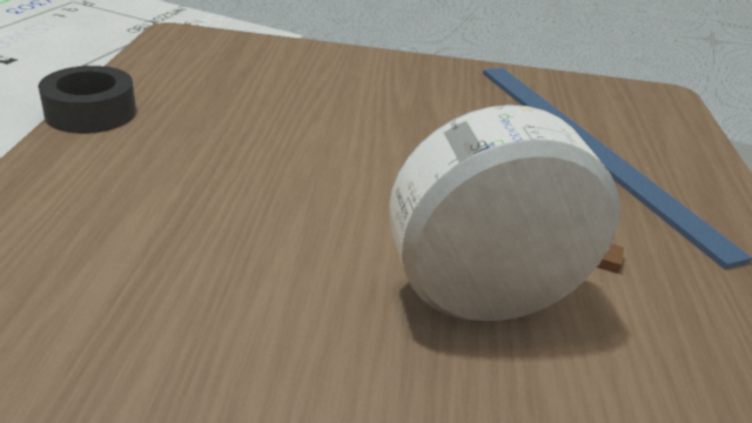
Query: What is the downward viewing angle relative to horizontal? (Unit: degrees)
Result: 35
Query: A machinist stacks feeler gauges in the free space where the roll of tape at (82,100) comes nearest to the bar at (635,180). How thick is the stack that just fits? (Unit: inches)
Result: 9.5
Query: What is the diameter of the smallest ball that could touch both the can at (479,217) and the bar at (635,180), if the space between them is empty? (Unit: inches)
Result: 3.4
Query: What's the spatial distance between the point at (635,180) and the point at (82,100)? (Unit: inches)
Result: 12.0
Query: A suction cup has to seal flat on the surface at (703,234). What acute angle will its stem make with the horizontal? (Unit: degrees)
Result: 89
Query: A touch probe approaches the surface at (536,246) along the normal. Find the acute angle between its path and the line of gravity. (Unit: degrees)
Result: 90
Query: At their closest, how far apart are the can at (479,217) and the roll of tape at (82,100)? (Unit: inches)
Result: 7.5
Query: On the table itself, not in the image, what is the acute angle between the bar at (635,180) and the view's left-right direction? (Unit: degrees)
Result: 67
